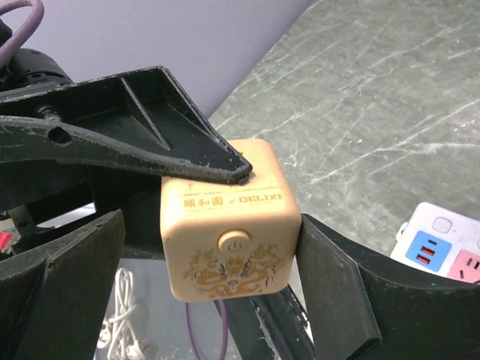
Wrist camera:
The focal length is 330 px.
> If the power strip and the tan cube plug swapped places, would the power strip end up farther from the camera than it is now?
no
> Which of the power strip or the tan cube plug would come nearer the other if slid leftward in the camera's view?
the power strip
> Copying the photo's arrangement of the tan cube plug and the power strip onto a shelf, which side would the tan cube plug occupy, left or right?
left
